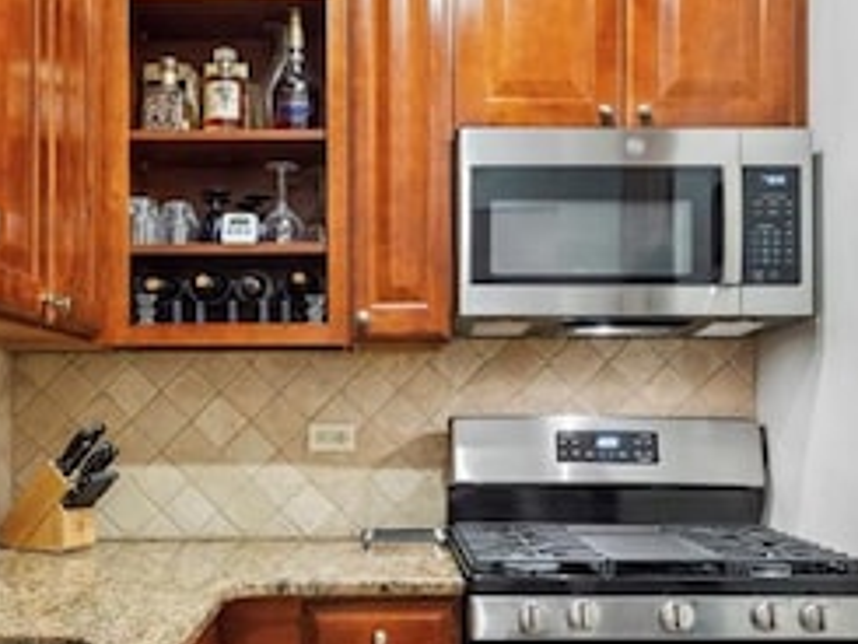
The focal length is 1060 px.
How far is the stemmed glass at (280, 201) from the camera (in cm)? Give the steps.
Opposite edges: (280, 160), (284, 244)
True size ≈ 19.9 cm
Size in pixels = √((284 - 280)² + (244 - 160)²) = 84 px
Depth = focal length × true size / size in pixels = 1060 × 19.9 / 84 = 251.1 cm
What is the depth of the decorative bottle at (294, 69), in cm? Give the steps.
Opposite edges: (290, 10), (301, 129)
True size ≈ 28.3 cm
Size in pixels = √((301 - 290)² + (129 - 10)²) = 120 px
Depth = focal length × true size / size in pixels = 1060 × 28.3 / 120 = 250.0 cm
